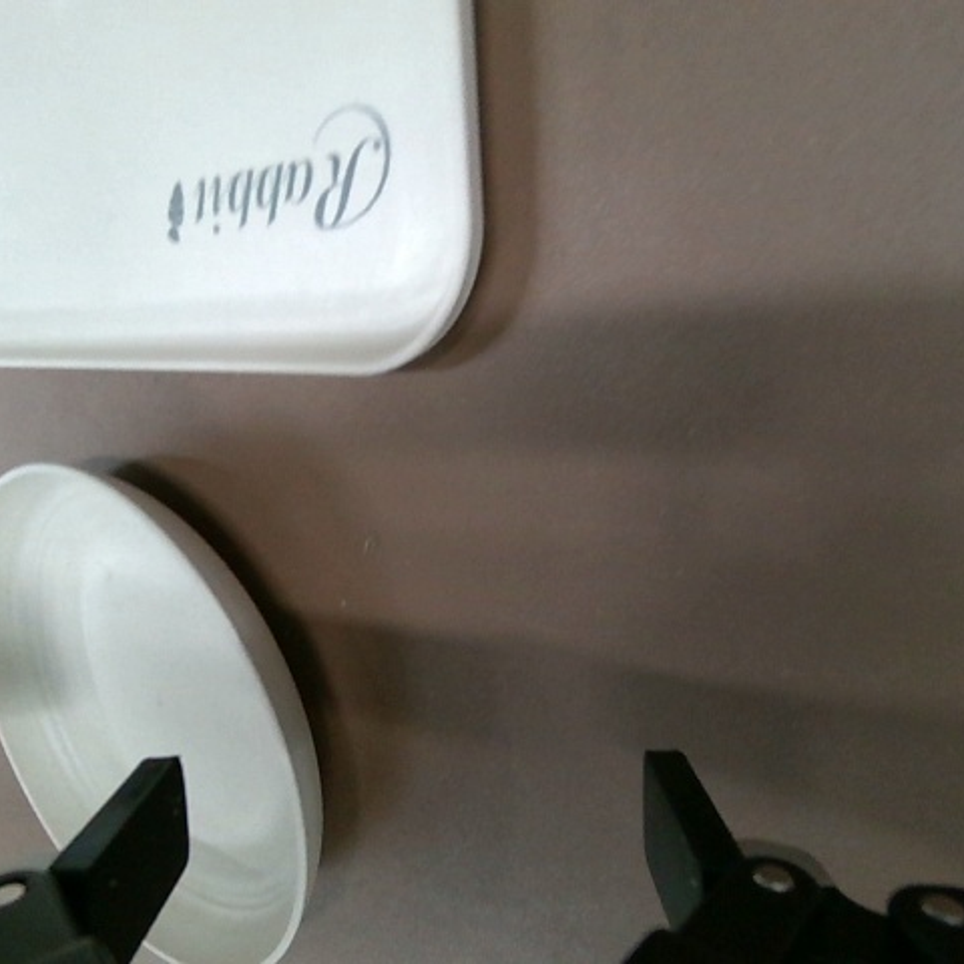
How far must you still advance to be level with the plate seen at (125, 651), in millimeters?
about 143 mm
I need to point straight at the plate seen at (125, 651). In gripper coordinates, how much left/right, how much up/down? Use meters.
0.123 m left, 0.023 m down
